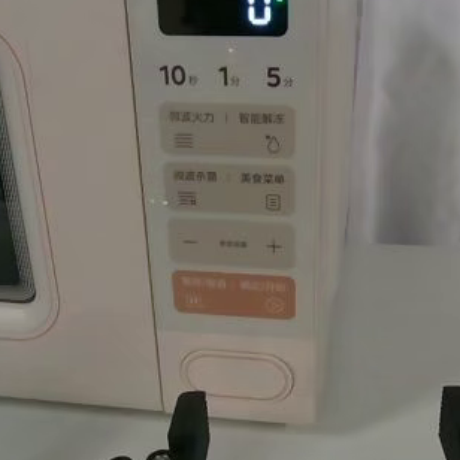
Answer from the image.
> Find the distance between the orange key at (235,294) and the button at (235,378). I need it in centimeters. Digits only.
4.8
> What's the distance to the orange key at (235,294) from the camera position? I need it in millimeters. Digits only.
279
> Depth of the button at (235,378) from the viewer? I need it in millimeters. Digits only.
297
